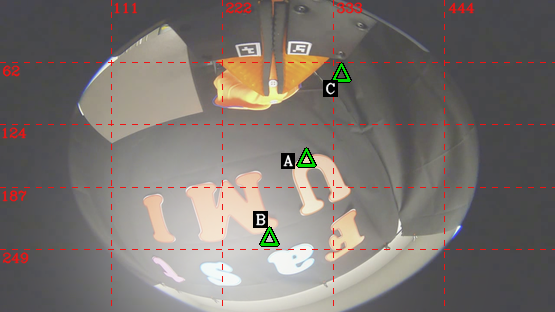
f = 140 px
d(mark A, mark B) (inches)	19.0
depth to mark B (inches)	20.8
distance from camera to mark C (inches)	26.6
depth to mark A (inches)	27.7
